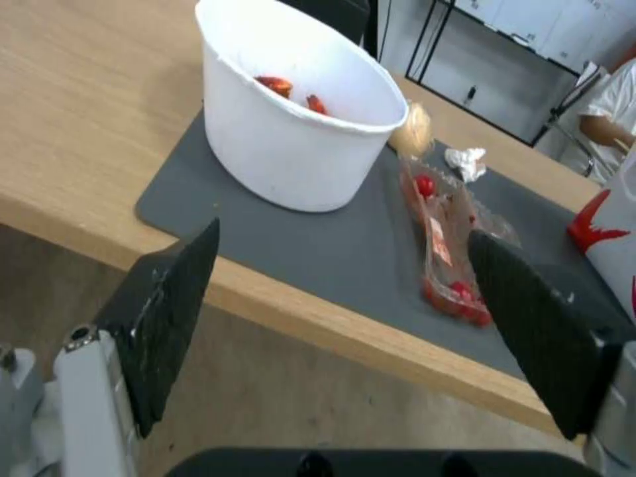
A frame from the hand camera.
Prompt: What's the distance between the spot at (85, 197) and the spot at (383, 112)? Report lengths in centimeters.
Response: 29.7 cm

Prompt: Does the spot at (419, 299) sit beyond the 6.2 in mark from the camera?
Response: yes

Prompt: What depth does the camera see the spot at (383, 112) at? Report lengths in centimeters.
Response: 37.3 cm

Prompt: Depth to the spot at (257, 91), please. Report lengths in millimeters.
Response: 248 mm

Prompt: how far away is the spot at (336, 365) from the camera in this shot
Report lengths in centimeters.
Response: 118.5 cm

